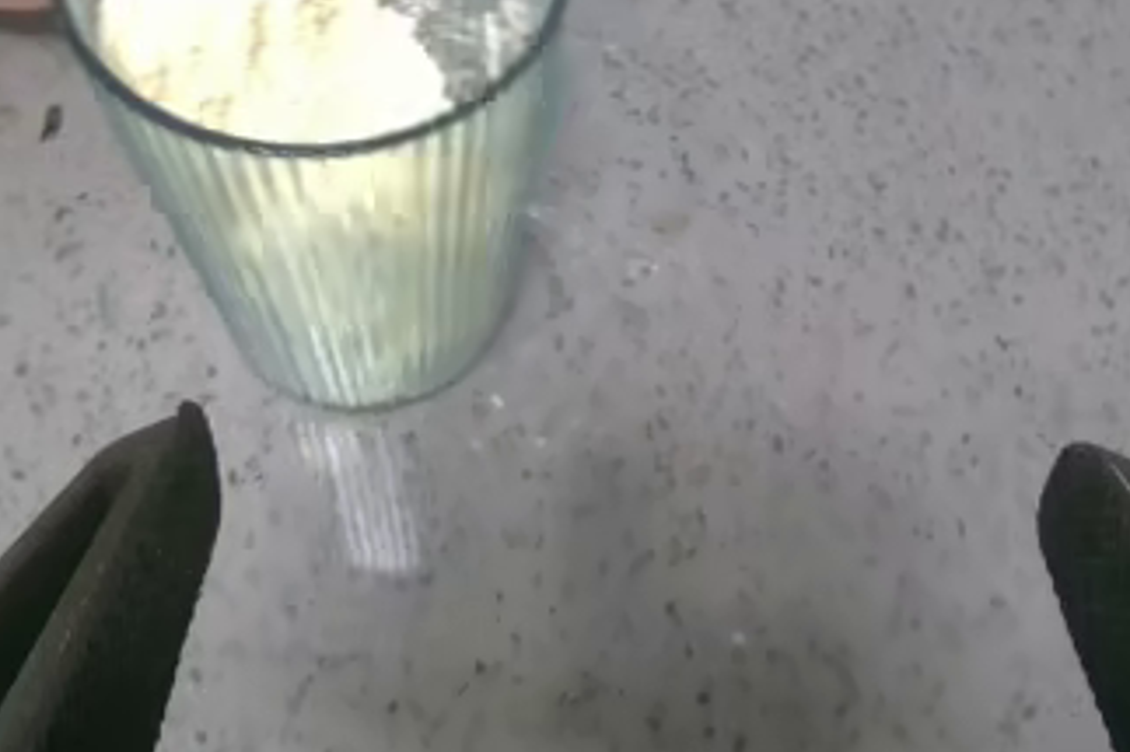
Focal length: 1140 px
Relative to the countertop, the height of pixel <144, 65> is 0.09m.
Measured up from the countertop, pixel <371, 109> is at 0.07m.
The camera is 0.25m above the countertop.
